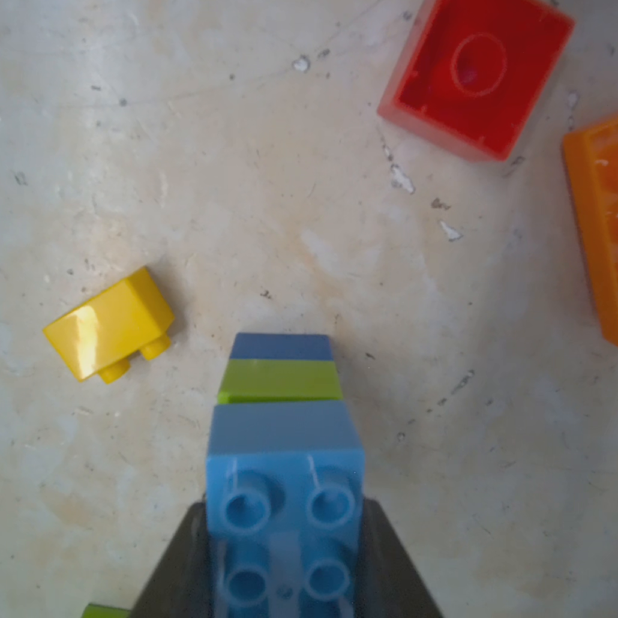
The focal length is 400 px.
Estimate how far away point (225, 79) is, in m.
0.12
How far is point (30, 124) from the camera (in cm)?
12.2
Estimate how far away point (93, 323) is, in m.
0.12
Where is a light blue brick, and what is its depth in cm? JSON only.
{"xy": [285, 451], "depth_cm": 8.1}
